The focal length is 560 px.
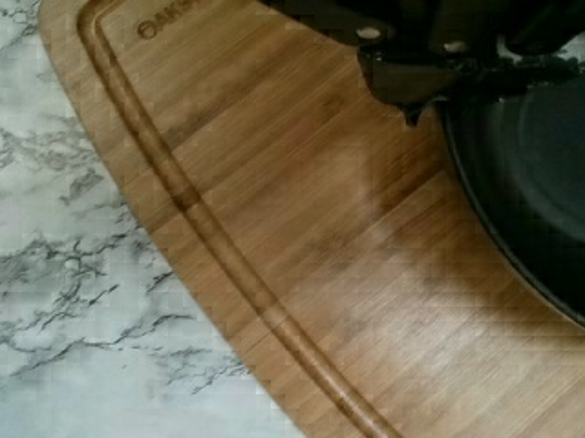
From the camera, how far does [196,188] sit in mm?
226

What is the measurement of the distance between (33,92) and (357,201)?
0.491ft

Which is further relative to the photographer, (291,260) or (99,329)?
(99,329)

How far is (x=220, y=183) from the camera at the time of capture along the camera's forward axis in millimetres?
225

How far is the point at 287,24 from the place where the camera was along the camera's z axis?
232 millimetres

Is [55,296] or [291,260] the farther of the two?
[55,296]

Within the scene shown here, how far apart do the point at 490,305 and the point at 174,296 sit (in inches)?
5.05

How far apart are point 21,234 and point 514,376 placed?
20.9cm

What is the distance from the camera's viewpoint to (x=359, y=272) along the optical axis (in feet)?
0.715

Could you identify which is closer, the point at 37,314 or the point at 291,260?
the point at 291,260

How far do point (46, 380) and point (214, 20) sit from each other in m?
0.163

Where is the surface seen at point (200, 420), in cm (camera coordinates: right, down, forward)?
(-3.7, 8.2, 23.4)

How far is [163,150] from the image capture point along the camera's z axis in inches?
9.00

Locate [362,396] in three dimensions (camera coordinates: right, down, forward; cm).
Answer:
(2.7, 6.7, 21.3)

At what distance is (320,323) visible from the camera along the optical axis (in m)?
0.217

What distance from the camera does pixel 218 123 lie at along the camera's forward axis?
0.749 feet

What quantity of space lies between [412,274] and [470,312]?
0.027 meters

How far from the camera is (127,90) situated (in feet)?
0.764

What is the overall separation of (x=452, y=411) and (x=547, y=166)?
0.334ft

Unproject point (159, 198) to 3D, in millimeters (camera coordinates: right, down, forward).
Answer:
(-52, -8, 226)

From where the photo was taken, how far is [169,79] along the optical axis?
232 millimetres
